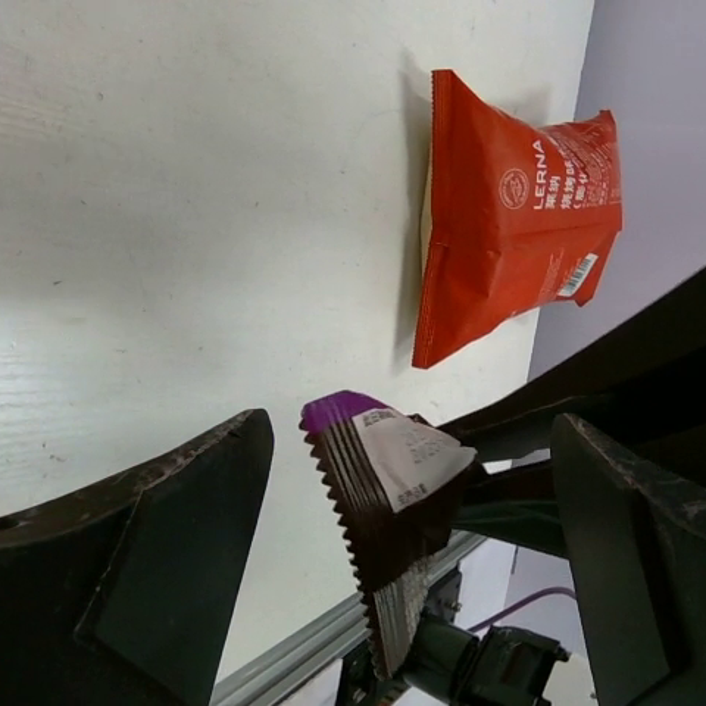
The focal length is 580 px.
> Tell me the sideways distance I'd have to cover to line up with the red-orange chip bag @ (506, 206).
Right by 5.5 centimetres
> How far apart sideways are the gripper tips and the purple bar @ (389, 486), and in what direction?
Left by 0.3 centimetres
> Project the fingertip-to-red-orange chip bag @ (506, 206) vector onto the approach axis: how long is it?
23.8 centimetres
